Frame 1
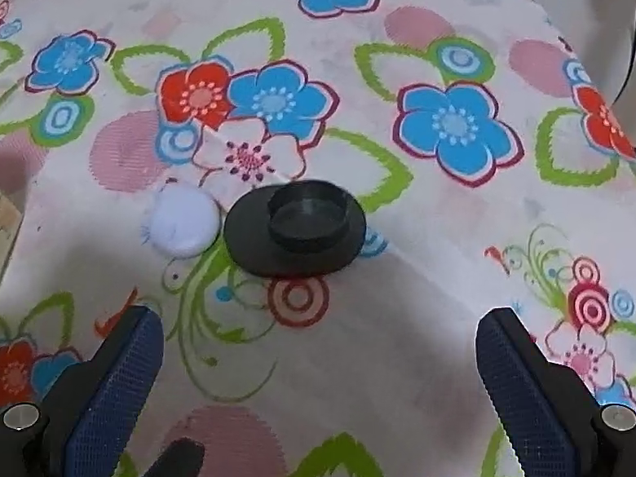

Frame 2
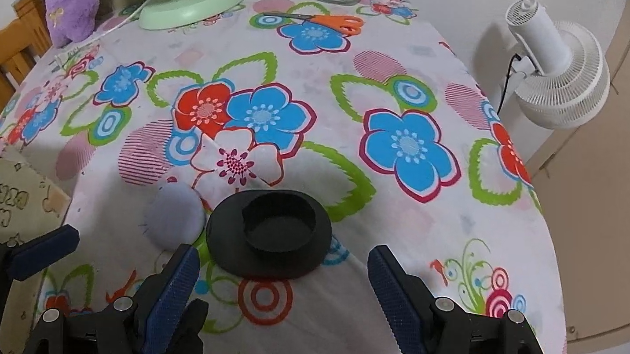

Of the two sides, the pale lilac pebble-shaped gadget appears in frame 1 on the left.
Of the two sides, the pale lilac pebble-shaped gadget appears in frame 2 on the left.
